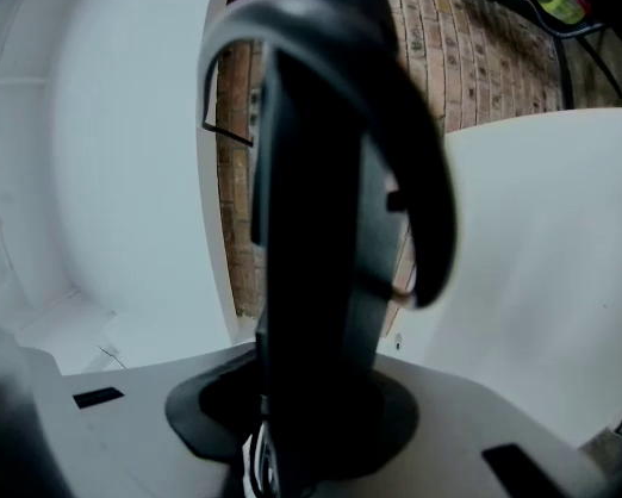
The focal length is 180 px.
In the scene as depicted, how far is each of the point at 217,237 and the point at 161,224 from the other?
0.24 metres

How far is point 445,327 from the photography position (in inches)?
17.96

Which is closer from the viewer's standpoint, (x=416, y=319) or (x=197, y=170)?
(x=197, y=170)

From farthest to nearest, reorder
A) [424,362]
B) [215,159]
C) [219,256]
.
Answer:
[219,256] > [215,159] > [424,362]

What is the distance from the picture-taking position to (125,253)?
0.65m

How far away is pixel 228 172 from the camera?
26.59 inches

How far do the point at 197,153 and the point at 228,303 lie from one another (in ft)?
2.20

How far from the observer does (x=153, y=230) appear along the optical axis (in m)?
0.60

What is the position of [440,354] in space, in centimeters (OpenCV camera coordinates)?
(40.1, 31.4, 44.7)

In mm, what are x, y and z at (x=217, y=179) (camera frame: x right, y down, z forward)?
(-396, -304, 687)

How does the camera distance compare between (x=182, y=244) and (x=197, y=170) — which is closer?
(x=197, y=170)

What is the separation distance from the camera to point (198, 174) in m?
0.52

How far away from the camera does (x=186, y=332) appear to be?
0.82 meters

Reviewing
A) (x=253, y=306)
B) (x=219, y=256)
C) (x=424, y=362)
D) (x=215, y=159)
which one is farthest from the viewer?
(x=253, y=306)

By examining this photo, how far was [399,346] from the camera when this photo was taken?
0.72 m

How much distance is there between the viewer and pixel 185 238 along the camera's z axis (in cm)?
60.8

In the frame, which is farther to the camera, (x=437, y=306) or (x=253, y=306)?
(x=253, y=306)

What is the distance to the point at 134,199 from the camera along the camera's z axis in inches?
21.42

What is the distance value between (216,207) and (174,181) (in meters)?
0.19

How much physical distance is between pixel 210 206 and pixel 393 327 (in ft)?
3.23

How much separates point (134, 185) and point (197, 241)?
38.4 centimetres

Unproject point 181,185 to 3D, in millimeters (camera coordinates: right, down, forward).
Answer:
(-451, -231, 527)

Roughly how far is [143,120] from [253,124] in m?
0.43
